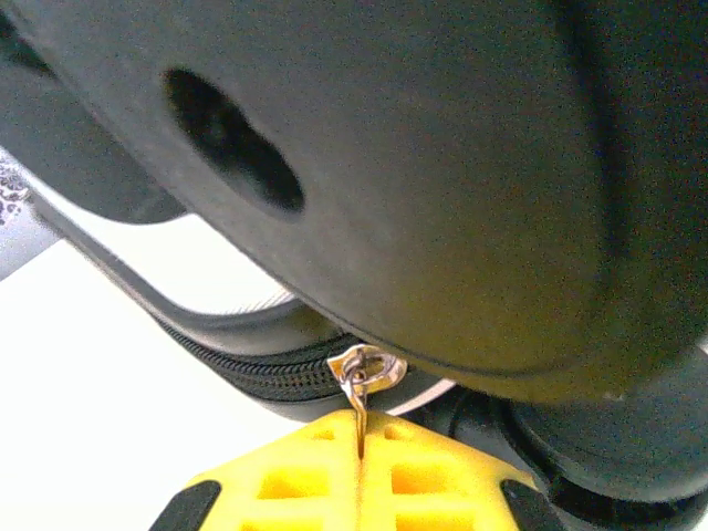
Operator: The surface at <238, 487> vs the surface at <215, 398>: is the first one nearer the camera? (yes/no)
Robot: yes
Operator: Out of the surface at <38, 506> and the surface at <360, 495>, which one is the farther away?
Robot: the surface at <38, 506>
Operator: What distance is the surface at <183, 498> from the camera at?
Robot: 2.4 in
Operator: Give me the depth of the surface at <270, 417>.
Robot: 8.7 in
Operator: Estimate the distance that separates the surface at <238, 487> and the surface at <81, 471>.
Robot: 9.9 in
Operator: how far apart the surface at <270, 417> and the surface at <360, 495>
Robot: 6.7 in
